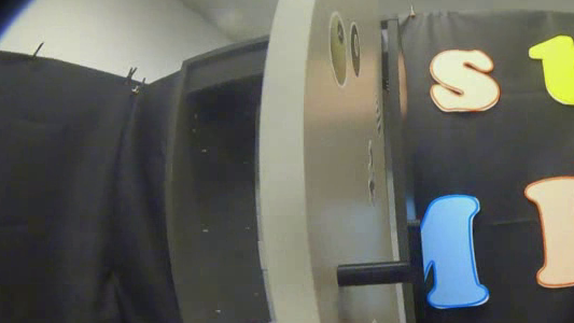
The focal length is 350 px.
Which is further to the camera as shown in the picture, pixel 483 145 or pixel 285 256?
pixel 483 145

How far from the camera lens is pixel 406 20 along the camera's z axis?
96.6cm

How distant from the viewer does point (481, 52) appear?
2.696 ft

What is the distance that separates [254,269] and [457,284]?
454 mm

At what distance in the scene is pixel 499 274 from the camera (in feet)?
2.095

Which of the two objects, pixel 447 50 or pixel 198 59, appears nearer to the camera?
pixel 198 59

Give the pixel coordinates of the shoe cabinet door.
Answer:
[318, 176]

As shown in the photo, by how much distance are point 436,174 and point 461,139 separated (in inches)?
4.65

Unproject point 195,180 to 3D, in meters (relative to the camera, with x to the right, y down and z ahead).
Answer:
(-0.164, 0.027, 0.618)

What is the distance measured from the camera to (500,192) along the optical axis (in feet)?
2.263

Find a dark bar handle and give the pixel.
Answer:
[376,274]

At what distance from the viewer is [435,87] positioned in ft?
2.764

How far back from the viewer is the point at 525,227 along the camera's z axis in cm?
63.8

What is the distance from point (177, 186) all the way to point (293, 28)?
0.499 metres

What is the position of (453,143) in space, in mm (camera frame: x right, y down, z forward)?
(386, -59, 776)

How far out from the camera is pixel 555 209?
61.2 centimetres

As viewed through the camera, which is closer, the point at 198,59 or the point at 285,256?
the point at 285,256

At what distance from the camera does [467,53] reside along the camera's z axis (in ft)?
2.747

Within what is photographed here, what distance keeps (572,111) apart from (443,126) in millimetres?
332
